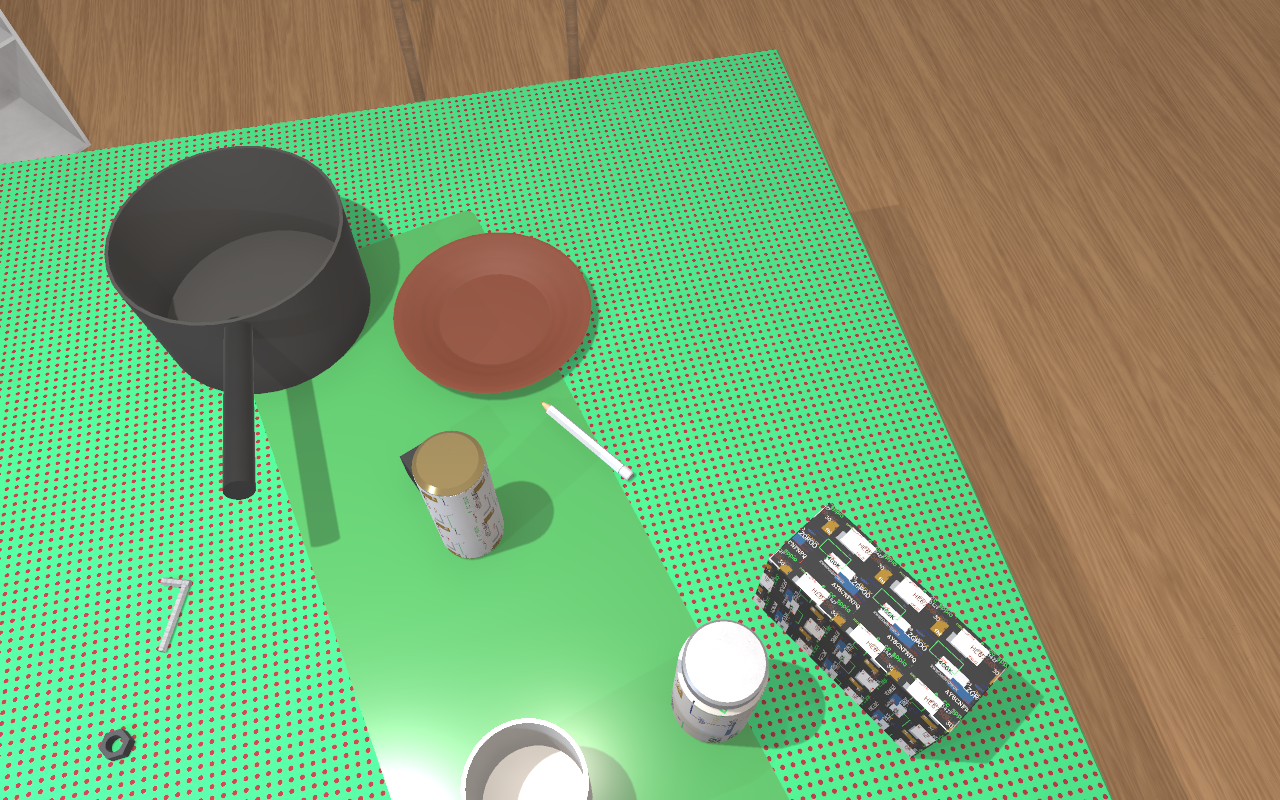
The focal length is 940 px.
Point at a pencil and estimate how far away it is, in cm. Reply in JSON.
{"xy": [588, 441], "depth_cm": 82.8}
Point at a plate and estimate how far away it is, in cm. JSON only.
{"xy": [492, 312], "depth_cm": 90.3}
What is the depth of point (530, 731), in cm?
65.7
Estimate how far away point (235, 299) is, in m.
0.906
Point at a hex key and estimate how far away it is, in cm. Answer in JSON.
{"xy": [176, 608], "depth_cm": 75.1}
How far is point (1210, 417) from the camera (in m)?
1.859
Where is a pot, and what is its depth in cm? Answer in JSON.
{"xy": [239, 264], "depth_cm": 92.8}
